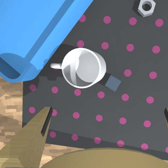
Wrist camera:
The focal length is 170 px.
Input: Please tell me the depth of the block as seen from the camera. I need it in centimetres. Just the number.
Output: 36
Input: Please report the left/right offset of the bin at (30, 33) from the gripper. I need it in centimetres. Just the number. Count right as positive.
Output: -19
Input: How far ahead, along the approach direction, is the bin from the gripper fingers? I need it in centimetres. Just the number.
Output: 28
